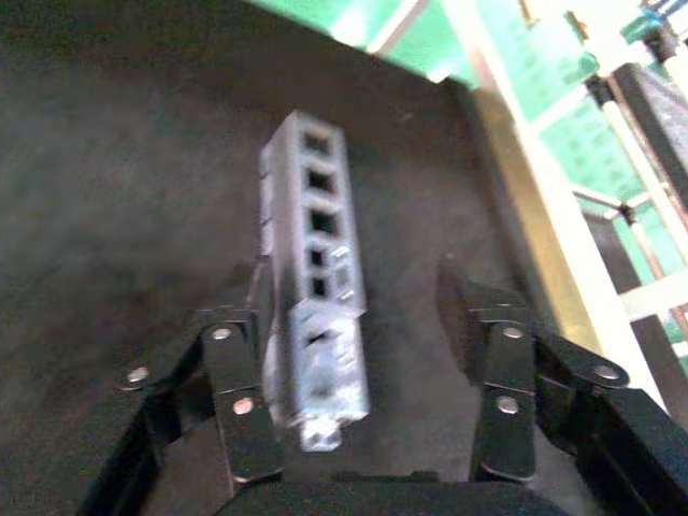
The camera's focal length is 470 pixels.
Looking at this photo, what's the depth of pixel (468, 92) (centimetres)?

Around 32.4 centimeters.

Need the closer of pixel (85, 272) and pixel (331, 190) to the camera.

Pixel (85, 272).

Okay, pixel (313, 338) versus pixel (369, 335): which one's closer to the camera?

Pixel (313, 338).

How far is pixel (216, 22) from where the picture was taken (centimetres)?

Around 21.4 centimeters.

